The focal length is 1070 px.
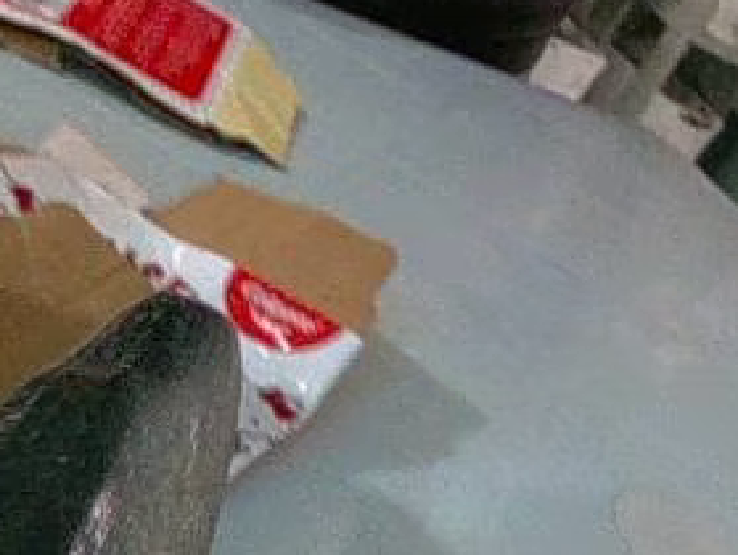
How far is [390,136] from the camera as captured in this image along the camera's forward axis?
489 millimetres

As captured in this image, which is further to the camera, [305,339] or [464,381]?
[464,381]

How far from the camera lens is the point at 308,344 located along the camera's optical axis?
27.4 centimetres

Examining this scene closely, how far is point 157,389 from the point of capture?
3.13 inches

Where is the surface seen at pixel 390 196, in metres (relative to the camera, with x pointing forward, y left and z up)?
(0.431, -0.009, 0.032)

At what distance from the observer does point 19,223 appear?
0.26 meters

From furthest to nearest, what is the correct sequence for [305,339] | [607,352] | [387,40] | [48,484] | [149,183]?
1. [387,40]
2. [607,352]
3. [149,183]
4. [305,339]
5. [48,484]

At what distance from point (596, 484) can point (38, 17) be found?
23.5cm

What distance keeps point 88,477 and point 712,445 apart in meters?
0.37

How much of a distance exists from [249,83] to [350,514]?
0.20m

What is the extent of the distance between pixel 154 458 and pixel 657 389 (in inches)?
14.31

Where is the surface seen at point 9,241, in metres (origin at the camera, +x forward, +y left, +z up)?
(0.250, 0.080, 0.008)

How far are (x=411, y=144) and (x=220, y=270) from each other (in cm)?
22.6

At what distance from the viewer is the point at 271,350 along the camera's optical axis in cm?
27.1

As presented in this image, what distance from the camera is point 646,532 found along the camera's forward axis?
325 millimetres

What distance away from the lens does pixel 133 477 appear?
73 mm

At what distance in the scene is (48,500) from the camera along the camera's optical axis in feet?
0.22

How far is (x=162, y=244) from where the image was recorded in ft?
0.94

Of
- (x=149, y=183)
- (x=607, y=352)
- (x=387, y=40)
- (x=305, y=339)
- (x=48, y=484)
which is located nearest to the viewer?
(x=48, y=484)

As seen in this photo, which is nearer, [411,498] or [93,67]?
[411,498]

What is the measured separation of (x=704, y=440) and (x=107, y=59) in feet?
0.84

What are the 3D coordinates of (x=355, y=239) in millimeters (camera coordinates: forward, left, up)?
(308, 3, 11)
